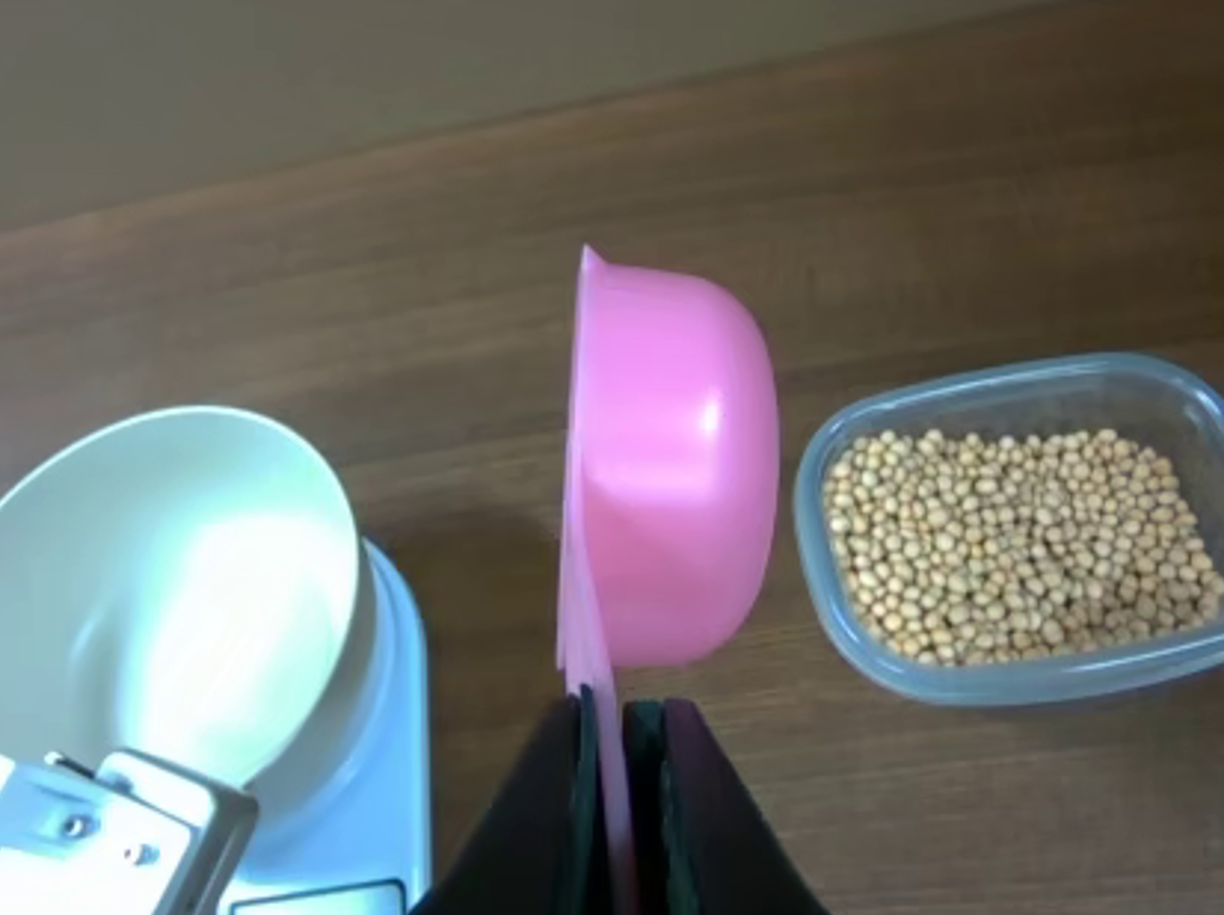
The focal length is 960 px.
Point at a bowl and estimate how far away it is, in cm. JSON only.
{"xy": [1124, 392], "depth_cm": 36.6}
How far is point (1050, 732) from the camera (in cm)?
36.4
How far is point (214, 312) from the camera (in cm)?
55.1
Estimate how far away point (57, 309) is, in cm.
57.3
